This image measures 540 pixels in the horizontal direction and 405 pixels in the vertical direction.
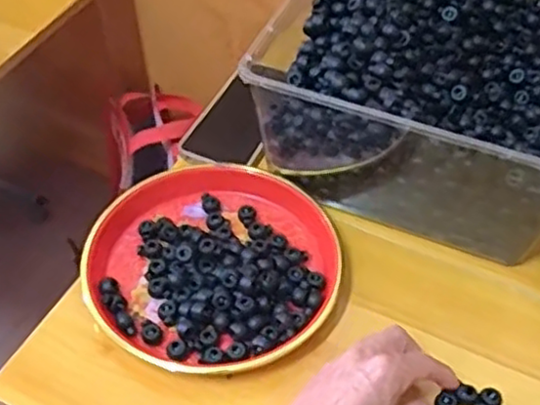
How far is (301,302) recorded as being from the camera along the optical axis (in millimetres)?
570

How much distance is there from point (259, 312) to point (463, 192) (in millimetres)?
195

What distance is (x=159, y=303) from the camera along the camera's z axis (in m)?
0.58

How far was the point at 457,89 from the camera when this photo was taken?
0.64 meters

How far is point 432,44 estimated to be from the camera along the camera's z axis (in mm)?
652

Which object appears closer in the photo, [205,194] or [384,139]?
[384,139]

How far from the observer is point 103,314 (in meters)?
0.56

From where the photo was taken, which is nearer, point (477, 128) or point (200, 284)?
point (200, 284)

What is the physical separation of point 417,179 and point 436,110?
86 mm

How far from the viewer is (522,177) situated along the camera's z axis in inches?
21.01

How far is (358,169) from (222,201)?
13.3 centimetres

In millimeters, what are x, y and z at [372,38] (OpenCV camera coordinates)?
(90, -141, 619)

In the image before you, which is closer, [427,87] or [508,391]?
[508,391]

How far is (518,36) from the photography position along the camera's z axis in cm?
68.3

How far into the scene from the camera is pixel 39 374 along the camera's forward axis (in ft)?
1.78

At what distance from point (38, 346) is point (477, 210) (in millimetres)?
383

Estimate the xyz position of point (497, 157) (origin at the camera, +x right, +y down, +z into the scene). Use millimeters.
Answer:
(174, -33, 532)

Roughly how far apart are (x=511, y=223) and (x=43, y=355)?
40.0cm

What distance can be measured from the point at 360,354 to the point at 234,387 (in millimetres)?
120

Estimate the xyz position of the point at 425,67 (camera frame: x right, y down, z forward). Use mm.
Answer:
(138, -118, 628)

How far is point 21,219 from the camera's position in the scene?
1.17m
